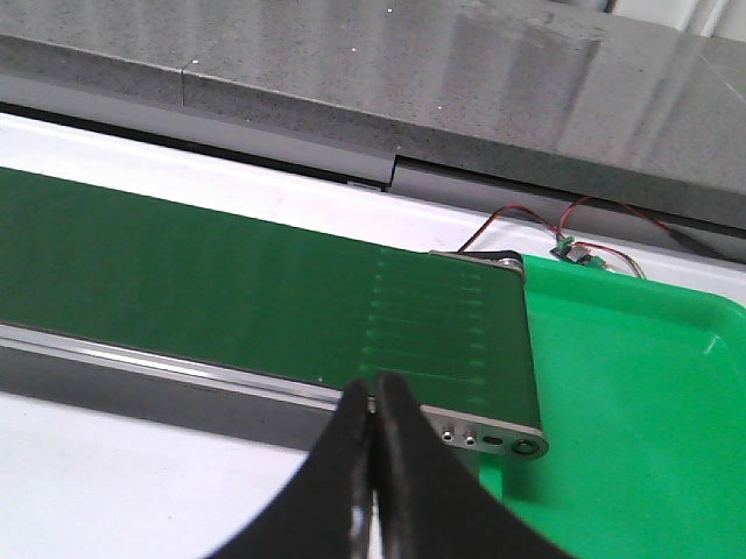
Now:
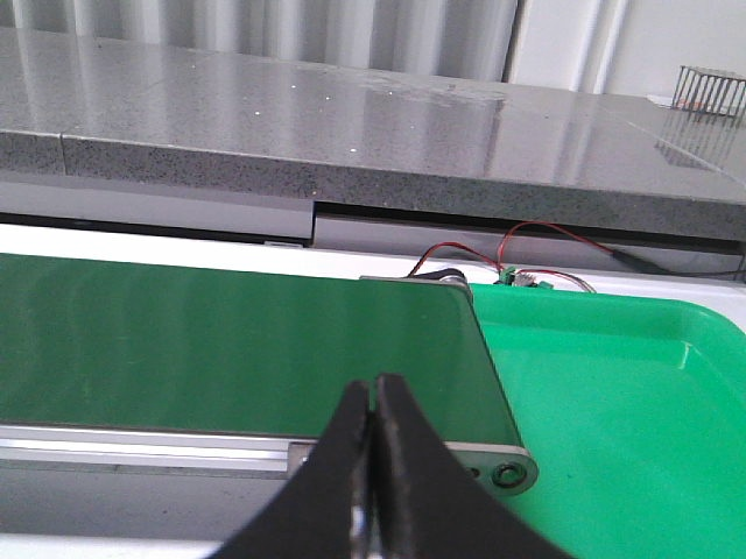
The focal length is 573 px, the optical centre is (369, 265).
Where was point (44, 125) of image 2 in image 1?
[167, 56]
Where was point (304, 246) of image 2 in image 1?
[382, 190]
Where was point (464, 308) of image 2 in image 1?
[515, 291]
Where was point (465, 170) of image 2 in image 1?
[543, 141]
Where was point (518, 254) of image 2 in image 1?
[579, 221]
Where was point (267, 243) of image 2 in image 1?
[349, 184]
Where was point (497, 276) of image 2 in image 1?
[554, 243]
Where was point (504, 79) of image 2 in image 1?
[607, 9]
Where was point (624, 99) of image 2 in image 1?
[733, 47]
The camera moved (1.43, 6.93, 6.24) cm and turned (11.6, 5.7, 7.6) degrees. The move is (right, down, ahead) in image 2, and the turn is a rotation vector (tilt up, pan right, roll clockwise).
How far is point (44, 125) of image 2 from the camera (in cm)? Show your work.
In image 1: (167, 56)
Lens distortion: small
Corrected for the turn = (167, 56) rotated by (-11.6, -5.7, -7.6) degrees = (93, 205)
Disparity in y = 205 - 125 = 80 px
Pixels from centre = 205 - 265 = -60 px
Depth = (focal length × move down - pixels from centre × move ahead) / disparity = (573 × 6.93 - (-60) × 6.24) / 80 = (3970.89 - (-374.4)) / 80 = 4345.29 / 80 = 54.3 cm
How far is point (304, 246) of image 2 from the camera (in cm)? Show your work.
In image 1: (382, 190)
Lens distortion: small
Corrected for the turn = (382, 190) rotated by (-11.6, -5.7, -7.6) degrees = (323, 309)
Disparity in y = 309 - 246 = 63 px
Pixels from centre = 309 - 265 = 44 px
Depth = (focal length × move down - pixels from centre × move ahead) / disparity = (573 × 6.93 - 44 × 6.24) / 63 = (3970.89 - 274.56) / 63 = 3696.33 / 63 = 58.7 cm
